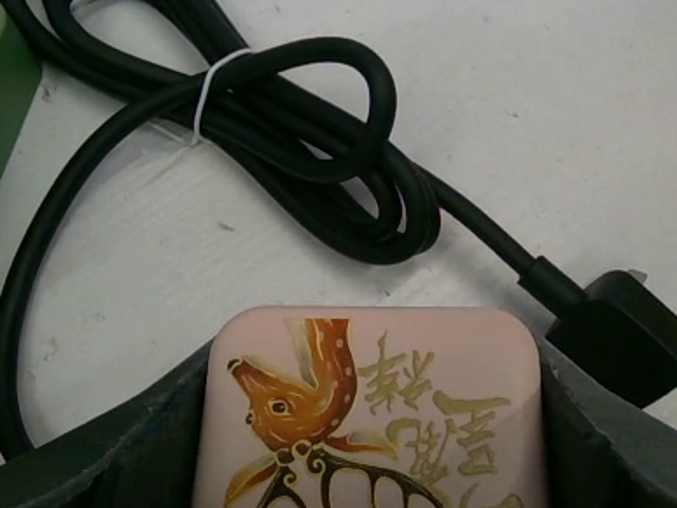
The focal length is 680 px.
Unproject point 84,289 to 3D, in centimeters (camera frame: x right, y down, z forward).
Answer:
(-7.3, 1.0, 20.9)

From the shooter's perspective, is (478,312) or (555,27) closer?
(478,312)

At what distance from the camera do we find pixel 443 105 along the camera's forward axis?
0.774ft

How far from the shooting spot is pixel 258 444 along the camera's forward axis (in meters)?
0.106

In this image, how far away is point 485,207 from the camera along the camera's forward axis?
0.736 ft

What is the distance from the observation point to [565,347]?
19.1cm

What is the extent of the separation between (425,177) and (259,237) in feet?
0.185

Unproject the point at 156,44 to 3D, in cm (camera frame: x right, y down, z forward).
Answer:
(-6.1, -7.1, 23.7)

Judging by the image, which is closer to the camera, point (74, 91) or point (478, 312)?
point (478, 312)

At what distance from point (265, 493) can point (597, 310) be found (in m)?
0.118

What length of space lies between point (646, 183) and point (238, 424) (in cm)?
18.2

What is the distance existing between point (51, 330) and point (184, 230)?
0.046 meters

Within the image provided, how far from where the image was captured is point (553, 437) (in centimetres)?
11.1

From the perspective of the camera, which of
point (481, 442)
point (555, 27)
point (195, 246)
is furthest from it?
point (555, 27)

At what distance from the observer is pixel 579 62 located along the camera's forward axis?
0.246m

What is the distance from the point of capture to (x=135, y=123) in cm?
21.0

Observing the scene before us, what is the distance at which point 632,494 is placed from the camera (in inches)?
2.91

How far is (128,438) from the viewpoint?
3.77 inches

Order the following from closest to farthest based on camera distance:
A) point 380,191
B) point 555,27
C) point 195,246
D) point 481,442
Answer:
1. point 481,442
2. point 380,191
3. point 195,246
4. point 555,27

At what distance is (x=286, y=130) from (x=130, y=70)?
0.050 metres

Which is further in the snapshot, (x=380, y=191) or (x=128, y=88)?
(x=128, y=88)

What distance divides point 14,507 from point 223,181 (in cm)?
15.8

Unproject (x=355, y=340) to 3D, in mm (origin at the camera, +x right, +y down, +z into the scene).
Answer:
(3, 14, 113)
